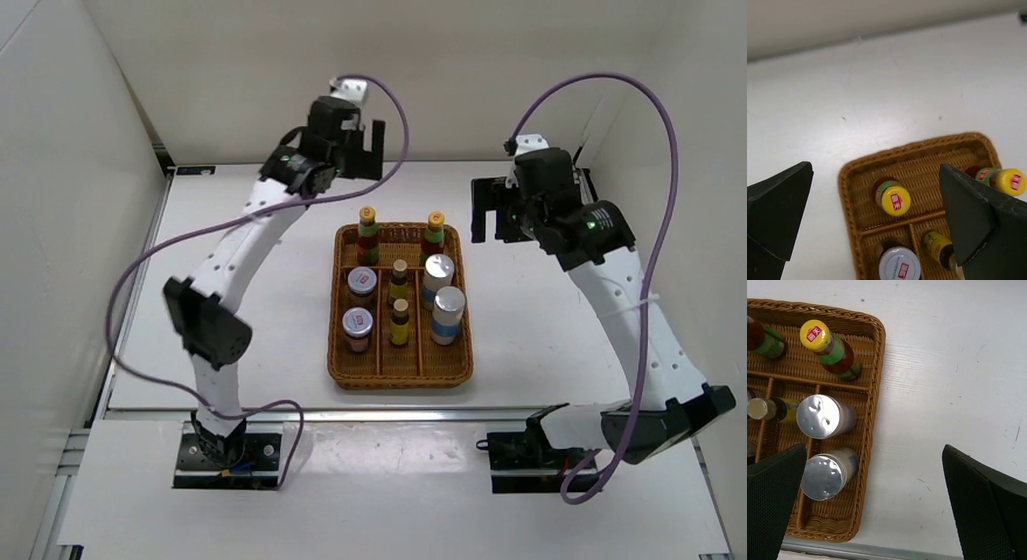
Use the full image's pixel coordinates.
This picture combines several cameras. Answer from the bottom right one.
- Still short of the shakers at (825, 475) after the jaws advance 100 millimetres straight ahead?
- No.
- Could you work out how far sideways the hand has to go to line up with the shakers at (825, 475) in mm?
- Left by 67 millimetres.
